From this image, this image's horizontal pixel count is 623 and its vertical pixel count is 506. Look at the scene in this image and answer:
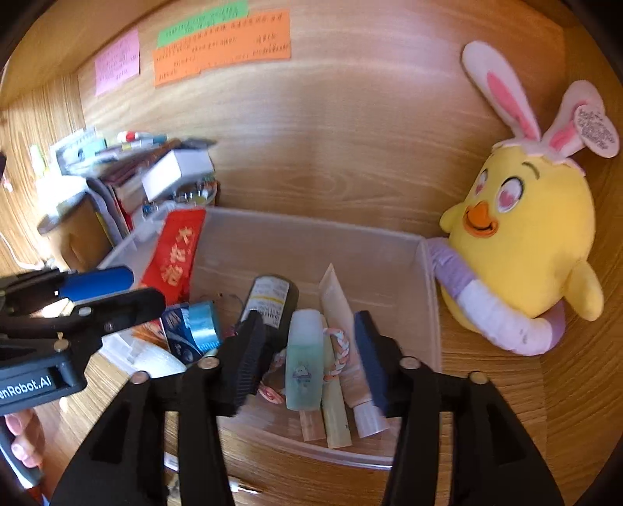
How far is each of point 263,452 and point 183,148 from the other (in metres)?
0.319

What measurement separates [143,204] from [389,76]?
336 mm

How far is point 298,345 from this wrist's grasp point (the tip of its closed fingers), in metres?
0.032

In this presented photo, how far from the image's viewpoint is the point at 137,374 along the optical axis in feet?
0.212

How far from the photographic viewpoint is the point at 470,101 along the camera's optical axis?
16.3 centimetres

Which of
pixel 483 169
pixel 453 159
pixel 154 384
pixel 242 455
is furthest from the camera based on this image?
pixel 453 159

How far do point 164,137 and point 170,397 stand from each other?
0.358m

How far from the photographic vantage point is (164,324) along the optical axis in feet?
0.515

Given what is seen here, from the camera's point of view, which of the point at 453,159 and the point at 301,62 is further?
the point at 453,159

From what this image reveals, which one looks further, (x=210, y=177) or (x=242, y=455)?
(x=210, y=177)

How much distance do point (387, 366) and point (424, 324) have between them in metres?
0.069

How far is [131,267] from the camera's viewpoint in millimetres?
183

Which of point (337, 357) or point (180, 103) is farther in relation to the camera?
point (180, 103)

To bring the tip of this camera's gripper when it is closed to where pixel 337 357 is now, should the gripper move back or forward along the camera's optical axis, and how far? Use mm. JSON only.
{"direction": "forward", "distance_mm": 31}

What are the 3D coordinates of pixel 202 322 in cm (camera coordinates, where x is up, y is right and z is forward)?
(-4.8, -7.8, 16.2)

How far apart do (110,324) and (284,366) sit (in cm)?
11.7

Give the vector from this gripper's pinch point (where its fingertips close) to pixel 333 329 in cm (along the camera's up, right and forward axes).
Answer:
(-1.6, 1.8, 4.3)

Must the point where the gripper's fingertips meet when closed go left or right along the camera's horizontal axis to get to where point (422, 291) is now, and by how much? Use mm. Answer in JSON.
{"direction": "right", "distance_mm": 77}

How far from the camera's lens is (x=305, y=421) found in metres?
0.136

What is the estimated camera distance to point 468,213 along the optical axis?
0.168m

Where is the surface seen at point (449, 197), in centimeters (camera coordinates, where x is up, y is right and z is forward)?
(7.2, 16.8, 24.2)

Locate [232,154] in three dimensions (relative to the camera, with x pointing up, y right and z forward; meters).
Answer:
(0.136, -0.098, 0.283)

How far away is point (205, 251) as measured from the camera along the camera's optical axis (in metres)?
0.248

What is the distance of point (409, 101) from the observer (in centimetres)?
18.9

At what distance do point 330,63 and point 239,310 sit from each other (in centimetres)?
26.3

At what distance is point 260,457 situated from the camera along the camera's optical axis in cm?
12.2

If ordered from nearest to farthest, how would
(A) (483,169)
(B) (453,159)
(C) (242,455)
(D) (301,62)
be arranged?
(C) (242,455)
(A) (483,169)
(D) (301,62)
(B) (453,159)
